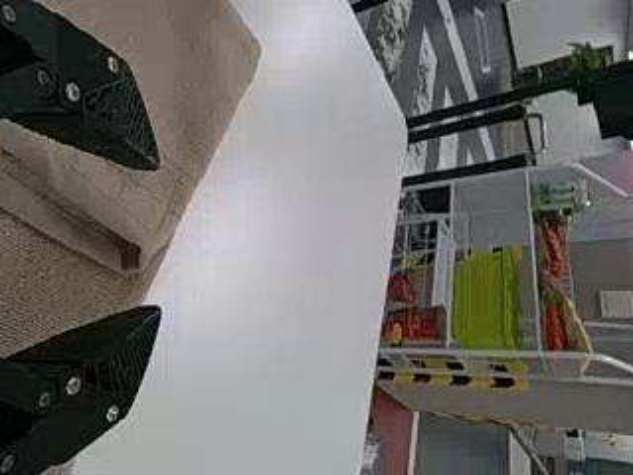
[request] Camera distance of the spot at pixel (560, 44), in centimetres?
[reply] Somewhere near 848.0 cm.
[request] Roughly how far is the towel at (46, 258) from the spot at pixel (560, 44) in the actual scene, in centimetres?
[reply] Approximately 1039.4 cm.
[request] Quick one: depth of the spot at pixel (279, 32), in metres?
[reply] Estimated at 0.451 m.
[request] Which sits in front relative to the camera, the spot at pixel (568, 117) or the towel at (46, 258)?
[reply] The towel at (46, 258) sits closer.
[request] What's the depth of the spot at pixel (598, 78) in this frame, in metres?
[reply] It's roughly 1.663 m from the lens.
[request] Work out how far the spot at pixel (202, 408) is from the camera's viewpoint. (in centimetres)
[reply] That's 31.3 cm.
